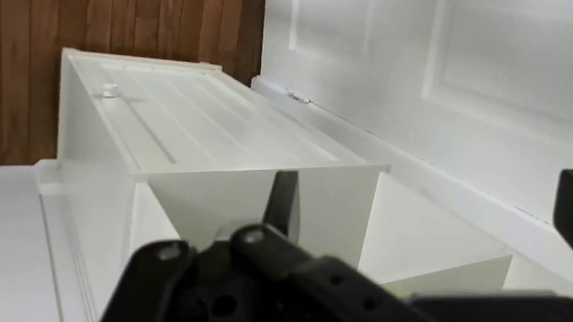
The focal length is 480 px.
**Question:** What's the camera-distance offset of the spot at pixel (283, 65) beyond the spot at pixel (400, 256)?
**Answer:** Around 692 mm

**Question:** Please give distance of the spot at pixel (283, 65) from the spot at pixel (400, 256).
**Answer:** Around 832 mm

**Question:** What's the distance from my viewpoint to the spot at pixel (149, 287)?
**Answer:** Around 101 mm

